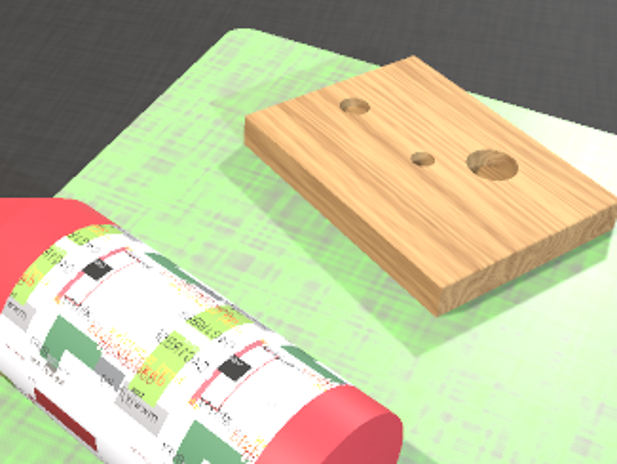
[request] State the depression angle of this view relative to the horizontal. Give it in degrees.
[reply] 40°
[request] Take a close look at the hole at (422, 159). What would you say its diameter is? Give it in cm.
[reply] 1.0 cm
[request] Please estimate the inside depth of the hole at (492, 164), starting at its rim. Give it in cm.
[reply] 0.9 cm
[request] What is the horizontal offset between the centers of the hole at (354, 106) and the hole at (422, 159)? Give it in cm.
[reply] 4.6 cm
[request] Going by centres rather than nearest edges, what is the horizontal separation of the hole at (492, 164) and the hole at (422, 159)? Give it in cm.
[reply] 2.9 cm
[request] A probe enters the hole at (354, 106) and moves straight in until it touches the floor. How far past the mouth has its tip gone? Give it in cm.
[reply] 0.4 cm
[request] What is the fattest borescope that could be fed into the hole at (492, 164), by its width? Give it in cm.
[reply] 2.2 cm
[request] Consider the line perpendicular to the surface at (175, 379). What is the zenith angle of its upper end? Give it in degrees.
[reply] 28°
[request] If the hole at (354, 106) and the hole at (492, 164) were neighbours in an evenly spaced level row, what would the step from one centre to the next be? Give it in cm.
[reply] 6.9 cm
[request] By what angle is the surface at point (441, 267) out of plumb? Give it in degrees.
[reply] 90°
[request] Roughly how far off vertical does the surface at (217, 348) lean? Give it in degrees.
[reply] 89°
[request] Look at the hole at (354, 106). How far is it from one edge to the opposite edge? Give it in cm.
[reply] 1.4 cm
